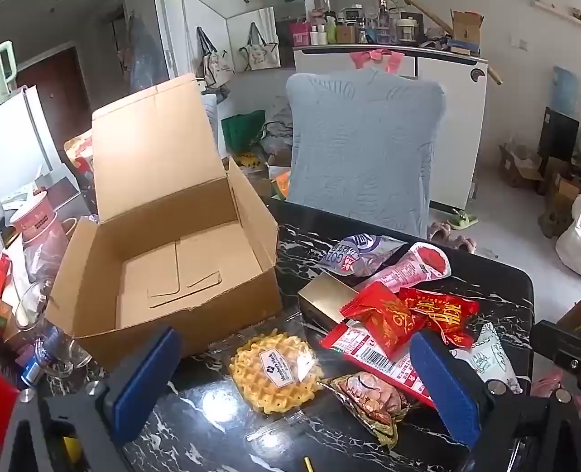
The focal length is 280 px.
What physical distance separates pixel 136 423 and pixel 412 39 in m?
1.844

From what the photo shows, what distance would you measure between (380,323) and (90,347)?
0.286 metres

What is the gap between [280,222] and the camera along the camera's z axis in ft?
1.520

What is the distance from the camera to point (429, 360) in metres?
0.086

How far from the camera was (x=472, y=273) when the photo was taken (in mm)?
324

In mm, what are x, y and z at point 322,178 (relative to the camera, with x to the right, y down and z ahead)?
(87, -160, 755)

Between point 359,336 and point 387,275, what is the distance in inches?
5.04

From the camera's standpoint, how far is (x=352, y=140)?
0.693m

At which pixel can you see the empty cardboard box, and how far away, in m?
[176, 258], 0.416 m

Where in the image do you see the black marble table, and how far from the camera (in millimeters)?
(213, 453), 194 millimeters

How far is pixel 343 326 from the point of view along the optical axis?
241 millimetres

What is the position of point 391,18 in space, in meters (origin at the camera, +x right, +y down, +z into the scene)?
(0.620, -1.358, 1.248)

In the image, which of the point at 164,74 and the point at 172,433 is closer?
the point at 172,433

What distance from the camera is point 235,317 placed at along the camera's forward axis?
0.267 meters

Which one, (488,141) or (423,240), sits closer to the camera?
(423,240)

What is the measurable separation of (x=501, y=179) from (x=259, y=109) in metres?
2.207

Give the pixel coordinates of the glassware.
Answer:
[45,331]

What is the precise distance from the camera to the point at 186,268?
1.300 feet

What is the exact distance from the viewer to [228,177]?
42.9cm

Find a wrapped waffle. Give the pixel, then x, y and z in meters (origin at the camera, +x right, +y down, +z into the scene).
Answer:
(274, 371), at (-0.015, 0.124, 0.232)

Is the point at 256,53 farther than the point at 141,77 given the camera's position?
Yes
